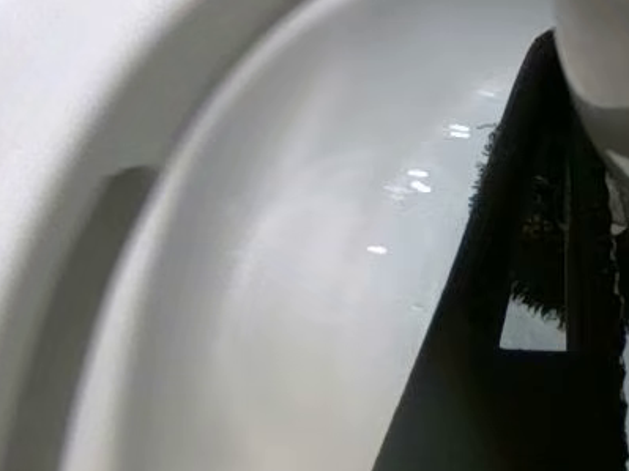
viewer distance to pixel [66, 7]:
27.3 cm
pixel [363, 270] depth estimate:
40.1 cm
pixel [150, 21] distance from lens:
27.0 cm
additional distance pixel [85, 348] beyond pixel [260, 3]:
4.7 cm
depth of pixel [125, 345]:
34.7 cm
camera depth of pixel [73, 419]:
34.2 cm
